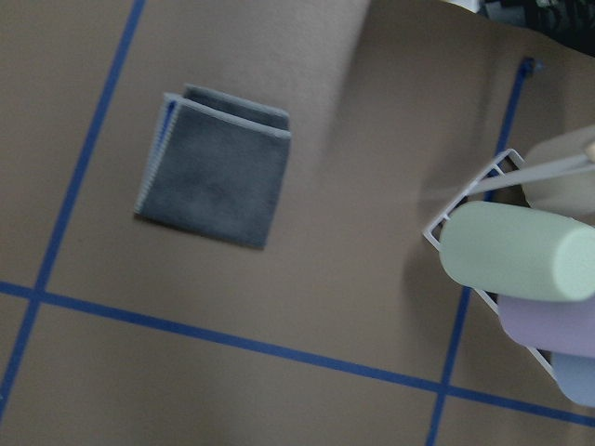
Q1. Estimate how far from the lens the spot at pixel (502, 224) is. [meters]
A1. 0.325

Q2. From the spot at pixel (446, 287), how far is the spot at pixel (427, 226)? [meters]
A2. 0.066

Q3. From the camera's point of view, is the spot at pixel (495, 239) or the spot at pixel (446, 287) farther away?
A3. spot at pixel (446, 287)

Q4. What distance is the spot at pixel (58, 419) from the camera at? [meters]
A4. 0.380

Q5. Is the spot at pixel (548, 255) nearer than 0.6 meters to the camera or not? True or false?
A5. true

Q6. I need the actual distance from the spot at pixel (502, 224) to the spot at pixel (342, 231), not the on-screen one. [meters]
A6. 0.152

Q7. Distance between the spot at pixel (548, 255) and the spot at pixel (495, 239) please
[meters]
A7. 0.042

